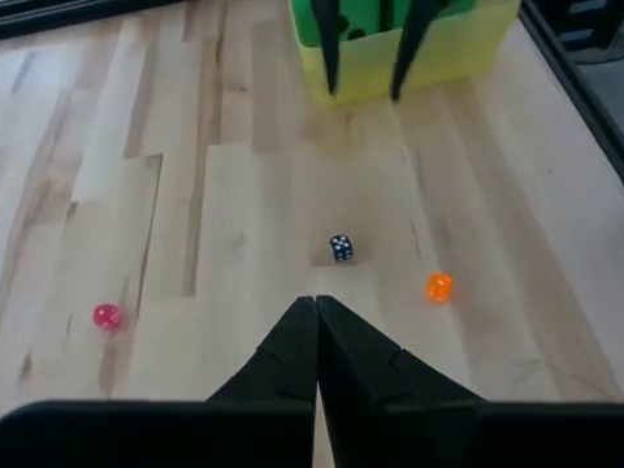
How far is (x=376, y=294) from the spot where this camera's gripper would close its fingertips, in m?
0.191

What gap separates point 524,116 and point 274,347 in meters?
0.367

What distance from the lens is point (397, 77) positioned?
0.805 feet

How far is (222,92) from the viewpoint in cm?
43.5

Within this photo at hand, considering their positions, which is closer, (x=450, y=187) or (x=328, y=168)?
(x=450, y=187)

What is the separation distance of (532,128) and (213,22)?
0.380 m

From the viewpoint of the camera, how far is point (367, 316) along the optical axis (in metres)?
0.286

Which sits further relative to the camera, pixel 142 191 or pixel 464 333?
pixel 142 191

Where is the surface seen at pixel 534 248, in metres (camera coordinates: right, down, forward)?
(0.152, 0.010, 0.301)

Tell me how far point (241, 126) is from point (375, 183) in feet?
0.478

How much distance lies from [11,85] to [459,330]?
57.6cm

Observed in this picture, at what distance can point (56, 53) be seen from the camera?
1.705ft

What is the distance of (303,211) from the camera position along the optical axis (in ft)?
1.115

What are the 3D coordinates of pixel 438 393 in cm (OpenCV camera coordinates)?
(1.8, 2.3, 6.2)

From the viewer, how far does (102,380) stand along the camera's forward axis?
0.919ft

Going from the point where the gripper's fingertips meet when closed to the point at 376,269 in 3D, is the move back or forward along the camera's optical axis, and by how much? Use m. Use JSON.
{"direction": "forward", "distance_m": 0.194}

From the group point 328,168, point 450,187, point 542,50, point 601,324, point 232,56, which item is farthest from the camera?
point 232,56

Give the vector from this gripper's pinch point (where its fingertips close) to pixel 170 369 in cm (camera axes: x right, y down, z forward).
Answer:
(-9.8, 7.3, 16.9)

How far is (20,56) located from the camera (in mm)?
530

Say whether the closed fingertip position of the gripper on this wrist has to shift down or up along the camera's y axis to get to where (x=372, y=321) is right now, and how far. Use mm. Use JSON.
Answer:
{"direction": "down", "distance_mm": 38}

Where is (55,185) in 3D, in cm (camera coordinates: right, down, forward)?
(-25.1, -4.8, 39.0)

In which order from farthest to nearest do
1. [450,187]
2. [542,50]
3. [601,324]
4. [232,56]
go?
[232,56] > [542,50] > [450,187] > [601,324]

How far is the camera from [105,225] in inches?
13.98

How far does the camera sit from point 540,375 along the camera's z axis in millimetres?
256

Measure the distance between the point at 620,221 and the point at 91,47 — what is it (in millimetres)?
587

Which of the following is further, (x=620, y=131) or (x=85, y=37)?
(x=85, y=37)

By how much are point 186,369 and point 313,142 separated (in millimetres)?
220
